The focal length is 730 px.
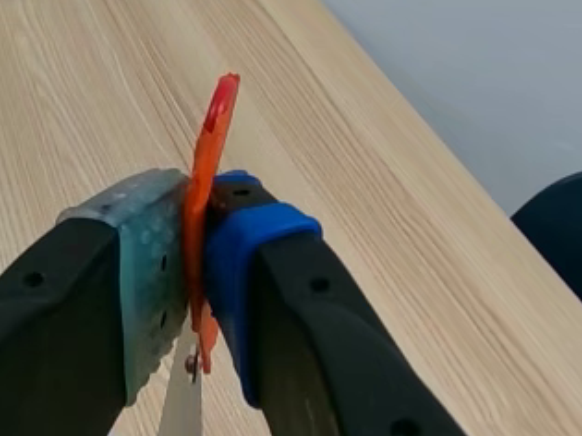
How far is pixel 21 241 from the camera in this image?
45.0 centimetres

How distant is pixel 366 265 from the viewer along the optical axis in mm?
511

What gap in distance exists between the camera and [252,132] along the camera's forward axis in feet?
1.893

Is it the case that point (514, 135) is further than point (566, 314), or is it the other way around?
point (514, 135)

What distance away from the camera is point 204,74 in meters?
0.611

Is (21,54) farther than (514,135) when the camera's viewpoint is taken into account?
No

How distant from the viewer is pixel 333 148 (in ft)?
1.933

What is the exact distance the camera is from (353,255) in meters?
0.515

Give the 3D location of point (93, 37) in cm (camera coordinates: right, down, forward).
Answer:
(-17.0, -15.5, 60.8)

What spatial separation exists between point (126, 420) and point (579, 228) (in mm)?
372

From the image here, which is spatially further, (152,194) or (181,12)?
(181,12)

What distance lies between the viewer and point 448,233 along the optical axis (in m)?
0.555

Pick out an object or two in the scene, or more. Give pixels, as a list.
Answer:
- strip (209, 157)

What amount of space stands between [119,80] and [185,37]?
9.1cm

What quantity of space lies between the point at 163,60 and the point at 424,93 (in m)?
0.354

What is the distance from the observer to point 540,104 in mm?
840

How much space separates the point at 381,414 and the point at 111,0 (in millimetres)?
647

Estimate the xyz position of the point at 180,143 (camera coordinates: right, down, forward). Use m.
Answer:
(-0.084, -0.057, 0.547)
